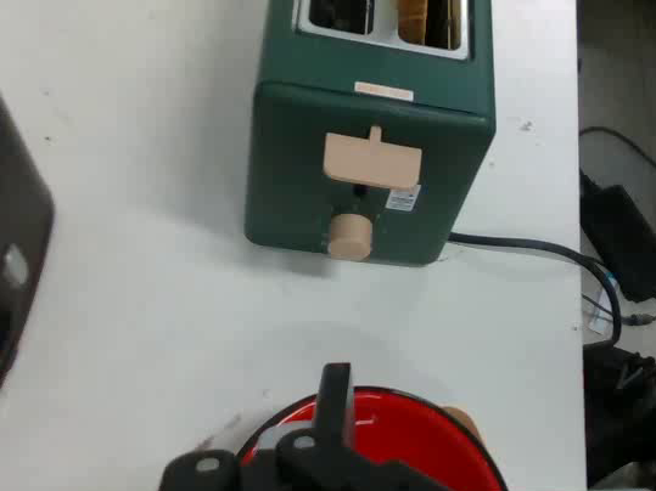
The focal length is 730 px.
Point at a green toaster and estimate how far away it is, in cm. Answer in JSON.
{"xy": [374, 120], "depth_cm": 36.8}
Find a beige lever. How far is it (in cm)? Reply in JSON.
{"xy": [371, 163], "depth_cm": 36.7}
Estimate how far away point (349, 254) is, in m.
0.460
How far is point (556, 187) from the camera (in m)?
0.572
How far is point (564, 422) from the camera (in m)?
0.483
